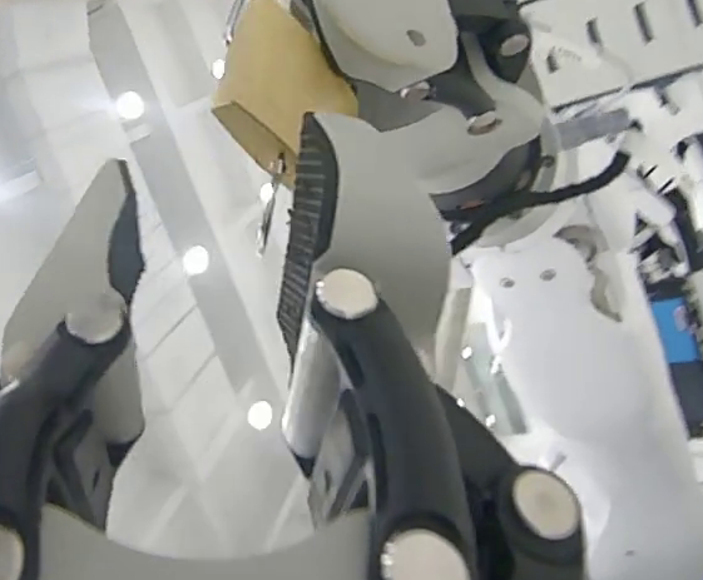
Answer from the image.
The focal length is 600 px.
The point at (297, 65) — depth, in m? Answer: 0.175 m
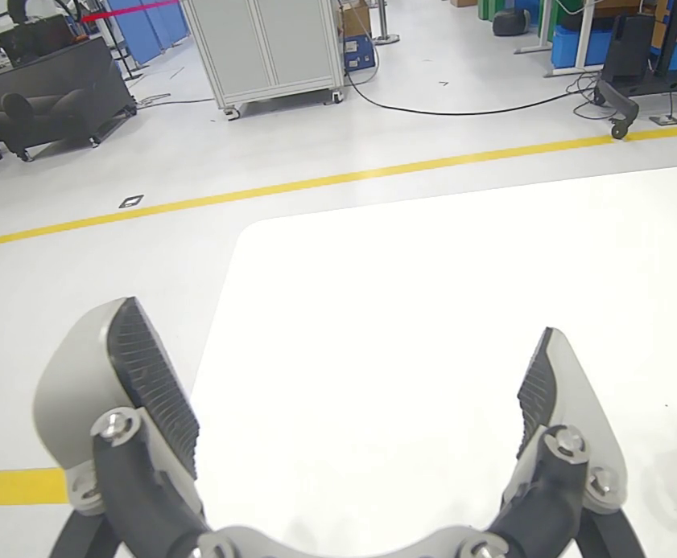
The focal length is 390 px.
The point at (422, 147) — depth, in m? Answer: 2.180 m
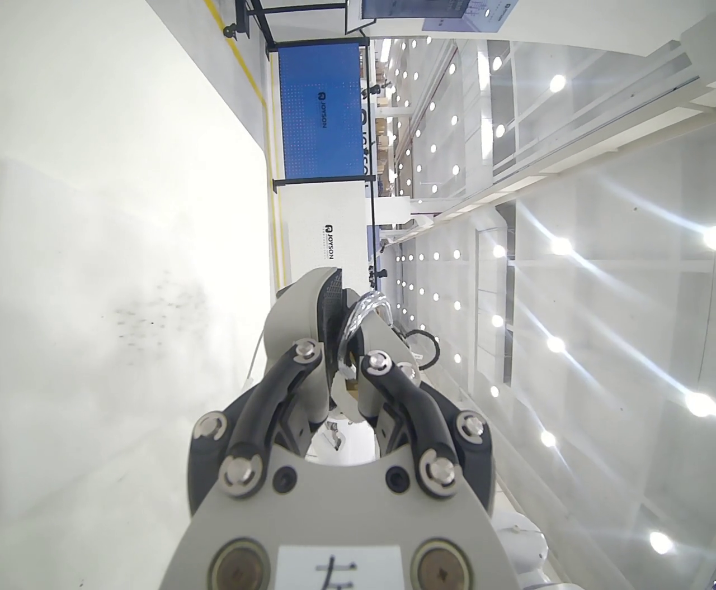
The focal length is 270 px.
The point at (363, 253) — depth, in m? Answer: 3.175 m
